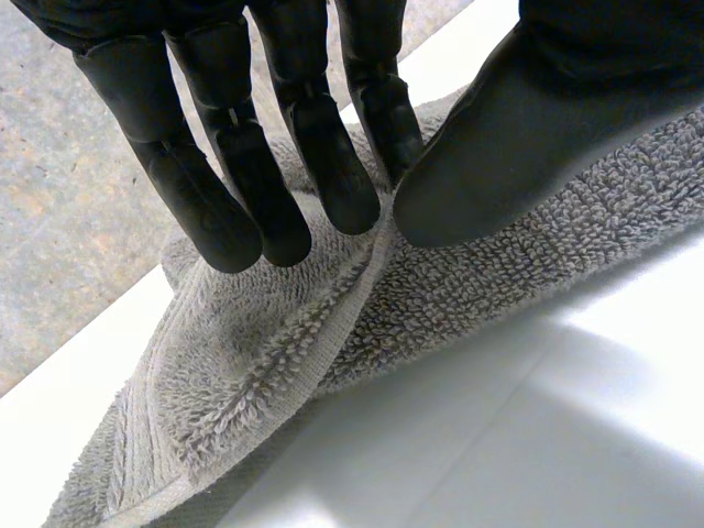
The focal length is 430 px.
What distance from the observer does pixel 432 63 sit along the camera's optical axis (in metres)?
0.58

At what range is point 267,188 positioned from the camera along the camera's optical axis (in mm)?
133

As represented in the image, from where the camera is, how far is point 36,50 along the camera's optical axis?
478 millimetres

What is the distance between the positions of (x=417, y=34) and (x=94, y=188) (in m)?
0.53

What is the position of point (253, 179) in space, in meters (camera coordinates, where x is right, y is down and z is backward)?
(-0.031, -0.027, -0.133)

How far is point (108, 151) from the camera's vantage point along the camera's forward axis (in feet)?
1.73

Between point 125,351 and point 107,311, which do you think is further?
point 107,311

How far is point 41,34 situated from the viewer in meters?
0.48

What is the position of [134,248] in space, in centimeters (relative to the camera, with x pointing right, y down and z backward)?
(-28.5, -2.6, -56.1)

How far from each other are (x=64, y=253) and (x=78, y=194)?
75mm

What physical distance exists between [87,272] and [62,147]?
0.498ft

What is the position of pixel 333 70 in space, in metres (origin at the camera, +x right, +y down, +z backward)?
(-0.029, -0.293, -0.639)

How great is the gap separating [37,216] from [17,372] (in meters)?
0.20

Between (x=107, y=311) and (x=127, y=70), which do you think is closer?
(x=127, y=70)

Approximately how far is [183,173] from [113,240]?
1.666 feet

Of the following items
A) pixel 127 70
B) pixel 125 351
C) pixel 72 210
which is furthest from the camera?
pixel 72 210

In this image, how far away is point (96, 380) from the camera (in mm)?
436

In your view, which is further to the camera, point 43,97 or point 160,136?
point 43,97

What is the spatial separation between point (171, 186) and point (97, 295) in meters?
0.52

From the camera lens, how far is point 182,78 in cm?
54.7

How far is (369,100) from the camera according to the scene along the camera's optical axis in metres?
0.14

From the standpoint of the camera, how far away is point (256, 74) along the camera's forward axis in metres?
0.59

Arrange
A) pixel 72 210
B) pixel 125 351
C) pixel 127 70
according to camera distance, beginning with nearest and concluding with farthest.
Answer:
pixel 127 70
pixel 125 351
pixel 72 210
